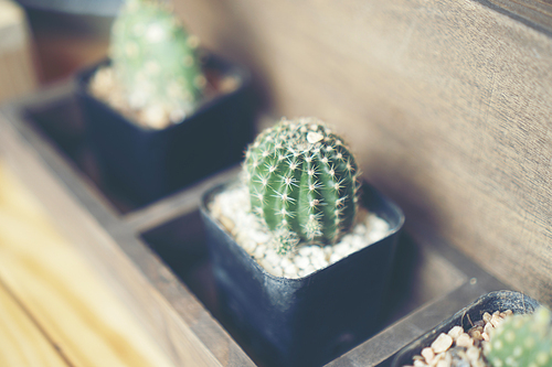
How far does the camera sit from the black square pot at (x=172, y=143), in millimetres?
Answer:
265 mm
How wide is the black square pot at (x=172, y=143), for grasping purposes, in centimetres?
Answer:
5.9 cm
